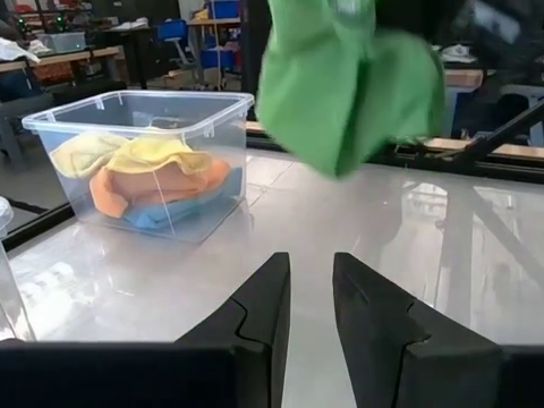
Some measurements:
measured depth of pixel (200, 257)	44.0 centimeters
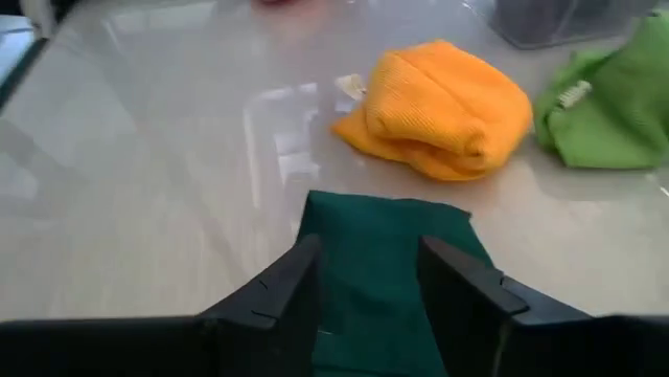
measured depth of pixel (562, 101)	24.6 centimeters
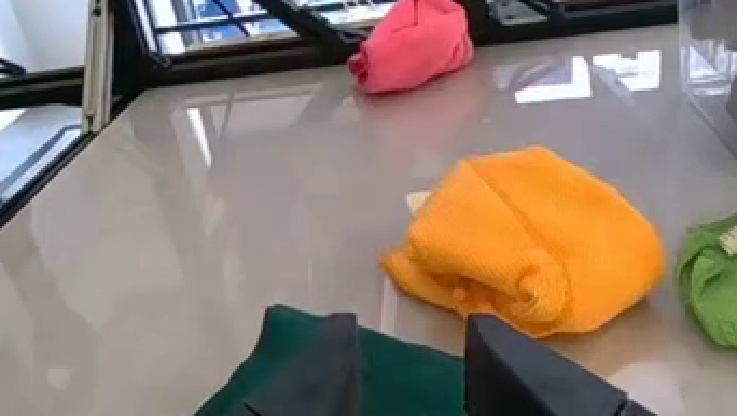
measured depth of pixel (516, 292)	30.3 centimeters
